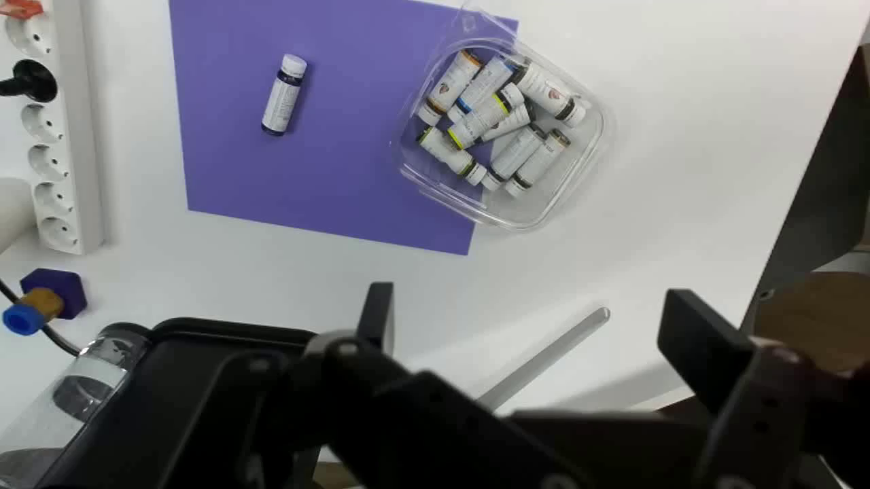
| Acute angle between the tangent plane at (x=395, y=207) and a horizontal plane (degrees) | 1 degree |
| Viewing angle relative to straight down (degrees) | 30 degrees |
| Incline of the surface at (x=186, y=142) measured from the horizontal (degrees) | 0 degrees |
